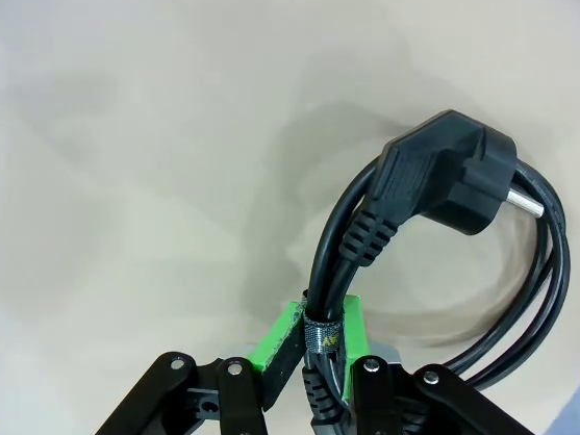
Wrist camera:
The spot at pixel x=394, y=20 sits 13.2 centimeters from the camera.
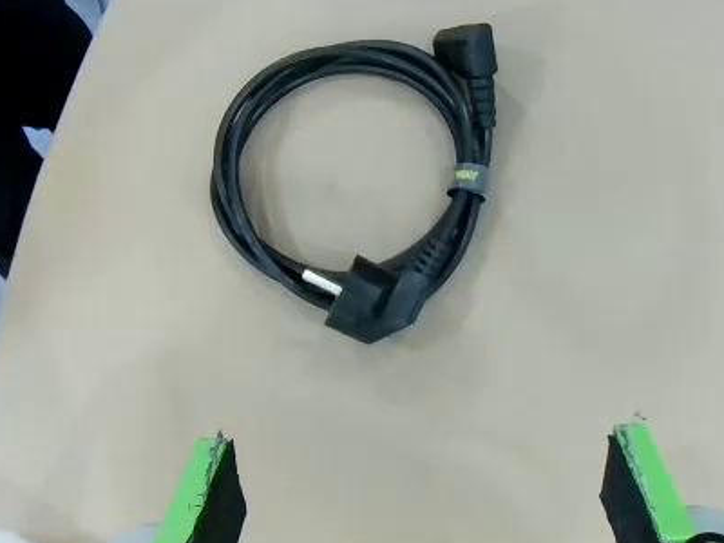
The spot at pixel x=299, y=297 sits 33.9 centimeters from the camera.
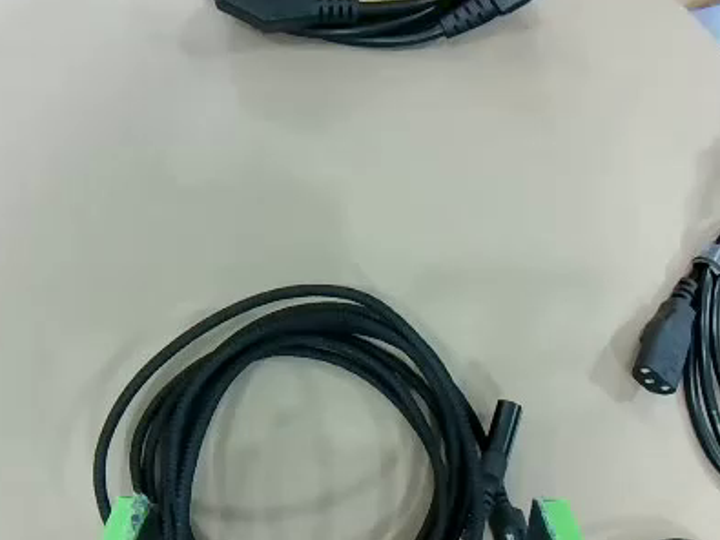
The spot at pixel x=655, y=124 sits 31.4 centimeters from the camera.
